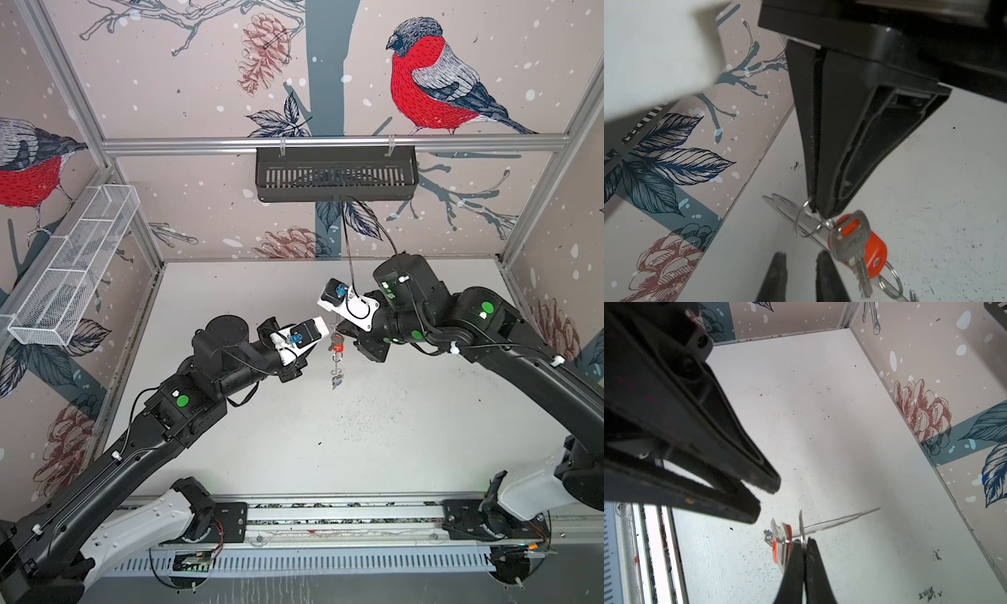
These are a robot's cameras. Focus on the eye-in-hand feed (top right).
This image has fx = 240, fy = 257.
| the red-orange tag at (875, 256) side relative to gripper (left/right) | right |
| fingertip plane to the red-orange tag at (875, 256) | 0.03m |
